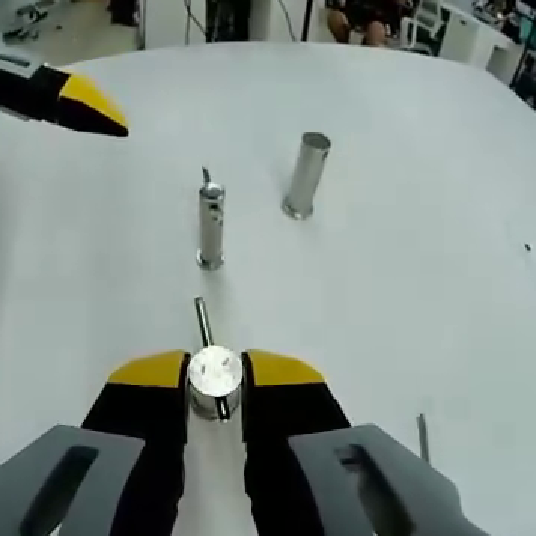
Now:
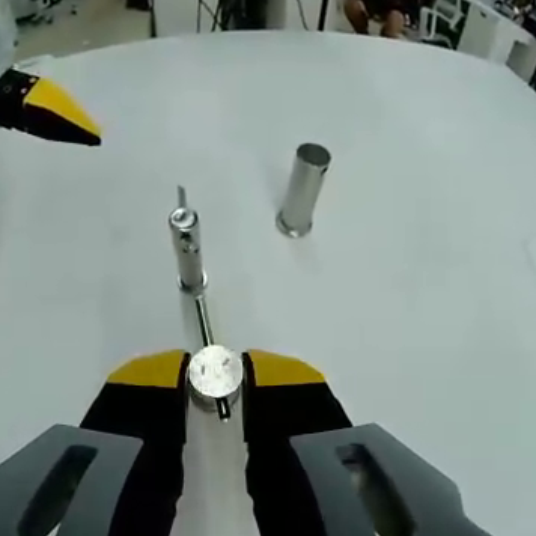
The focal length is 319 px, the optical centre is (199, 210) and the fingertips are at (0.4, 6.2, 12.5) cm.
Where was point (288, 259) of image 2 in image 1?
[292, 240]
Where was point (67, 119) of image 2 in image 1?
[99, 112]
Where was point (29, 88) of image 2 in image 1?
[62, 82]
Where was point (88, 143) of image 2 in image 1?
[116, 134]
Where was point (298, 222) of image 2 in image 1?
[302, 205]
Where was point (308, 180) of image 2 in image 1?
[311, 164]
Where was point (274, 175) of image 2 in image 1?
[277, 166]
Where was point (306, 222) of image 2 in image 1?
[308, 206]
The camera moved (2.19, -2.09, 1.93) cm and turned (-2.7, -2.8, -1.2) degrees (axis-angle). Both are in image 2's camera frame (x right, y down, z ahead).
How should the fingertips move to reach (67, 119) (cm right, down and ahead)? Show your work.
Match in image 1: (99, 112)
Lens distortion: too large to triangulate
Estimated depth ~ 14.3 cm
Right of the camera ~ -6.5 cm
Down from the camera ~ -4.5 cm
Offset = (right, down, depth) - fingertips = (-6.5, -4.5, 14.3) - (0.4, 6.2, 12.5) = (-6.9, -10.7, 1.8) cm
Between the fingers? no
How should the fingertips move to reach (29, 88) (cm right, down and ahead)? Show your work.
Match in image 1: (62, 82)
Lens distortion: too large to triangulate
Estimated depth ~ 13.8 cm
Right of the camera ~ -8.7 cm
Down from the camera ~ -6.3 cm
Offset = (right, down, depth) - fingertips = (-8.7, -6.3, 13.8) - (0.4, 6.2, 12.5) = (-9.1, -12.5, 1.3) cm
Between the fingers? no
